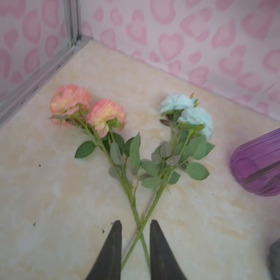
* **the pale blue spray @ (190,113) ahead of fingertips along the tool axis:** 23.6 centimetres
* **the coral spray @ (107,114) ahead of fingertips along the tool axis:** 21.0 centimetres
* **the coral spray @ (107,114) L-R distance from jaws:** Left by 4.7 centimetres
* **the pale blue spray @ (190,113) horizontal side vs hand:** Right
